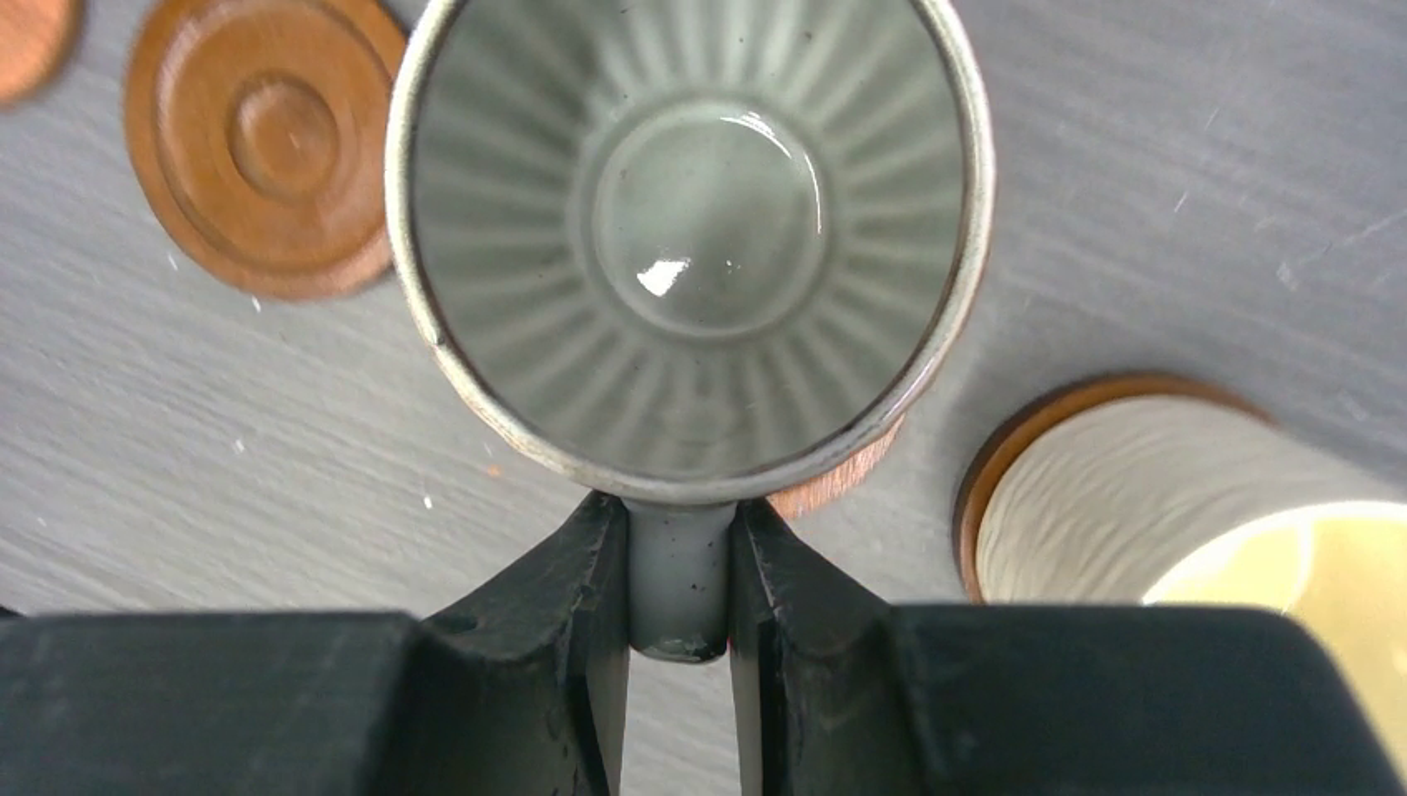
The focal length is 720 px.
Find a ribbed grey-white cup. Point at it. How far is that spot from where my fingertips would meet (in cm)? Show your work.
Where the fingertips would meet: pixel (680, 494), depth ≈ 14.9 cm
Ribbed grey-white cup: pixel (691, 173), depth ≈ 13.9 cm
Forward = object depth - fingertip depth = 13.9 - 14.9 = -1.0 cm
Right of the fingertips ≈ 0.2 cm
Down from the fingertips ≈ -6.3 cm
Total distance = √(forward² + right² + down²) = √((-1.0)² + 0.2² + (-6.3)²) = 6.4 cm
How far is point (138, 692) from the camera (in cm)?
3.1
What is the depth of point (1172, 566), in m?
0.148
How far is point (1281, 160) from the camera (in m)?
0.211
